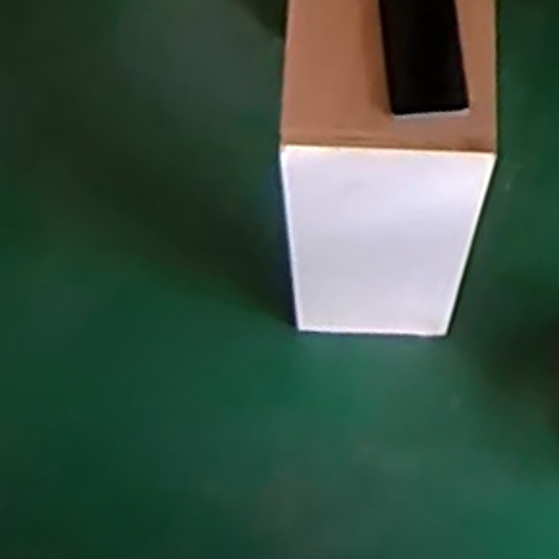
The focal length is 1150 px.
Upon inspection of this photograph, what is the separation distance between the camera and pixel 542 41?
1549 millimetres

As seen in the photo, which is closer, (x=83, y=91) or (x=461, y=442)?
(x=461, y=442)

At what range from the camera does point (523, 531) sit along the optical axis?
1429mm

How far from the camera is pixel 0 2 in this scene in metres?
1.550

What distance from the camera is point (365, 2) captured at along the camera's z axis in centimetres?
107.9

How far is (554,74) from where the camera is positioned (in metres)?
1.546

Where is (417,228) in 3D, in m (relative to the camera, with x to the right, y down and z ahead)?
(0.178, -0.066, 1.480)

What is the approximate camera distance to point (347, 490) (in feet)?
4.882

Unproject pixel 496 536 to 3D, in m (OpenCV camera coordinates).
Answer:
(0.271, 0.322, 1.433)

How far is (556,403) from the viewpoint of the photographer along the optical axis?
147.7cm

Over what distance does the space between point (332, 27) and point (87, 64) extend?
64.7cm

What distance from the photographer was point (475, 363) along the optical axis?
1504 mm

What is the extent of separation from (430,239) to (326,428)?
282mm

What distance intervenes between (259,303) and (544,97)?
482 millimetres

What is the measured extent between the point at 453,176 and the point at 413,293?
0.539 feet

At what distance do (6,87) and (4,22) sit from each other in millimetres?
88

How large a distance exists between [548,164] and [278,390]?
1.552 ft

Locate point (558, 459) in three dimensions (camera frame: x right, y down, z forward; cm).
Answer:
(35.5, 23.0, 145.4)

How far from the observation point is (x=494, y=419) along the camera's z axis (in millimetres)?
1478

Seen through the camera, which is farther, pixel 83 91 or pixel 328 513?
pixel 83 91
